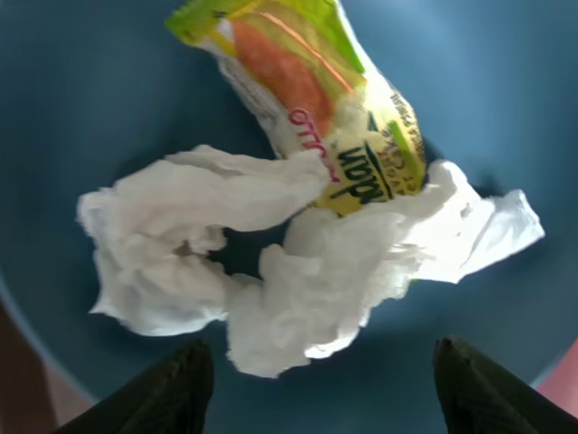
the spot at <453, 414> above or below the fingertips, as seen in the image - Below.
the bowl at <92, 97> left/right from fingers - 0.080m to the left.
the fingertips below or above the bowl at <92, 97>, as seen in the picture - Below.
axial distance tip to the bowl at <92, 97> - 0.070m.
